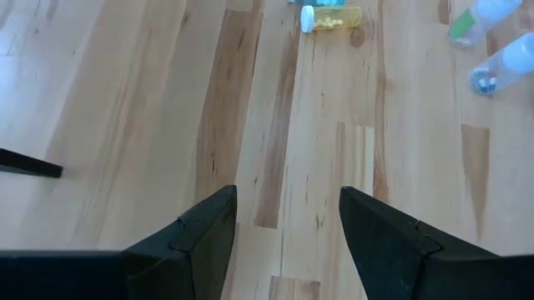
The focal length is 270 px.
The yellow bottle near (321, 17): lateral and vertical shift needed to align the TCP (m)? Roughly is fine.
0.05 right, 0.09 up
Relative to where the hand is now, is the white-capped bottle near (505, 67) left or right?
right
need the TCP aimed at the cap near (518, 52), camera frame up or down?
up
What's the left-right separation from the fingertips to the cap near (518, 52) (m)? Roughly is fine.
0.22 right
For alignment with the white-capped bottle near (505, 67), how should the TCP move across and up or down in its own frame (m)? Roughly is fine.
0.22 right, 0.04 up
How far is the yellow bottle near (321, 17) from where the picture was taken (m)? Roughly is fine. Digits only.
0.30
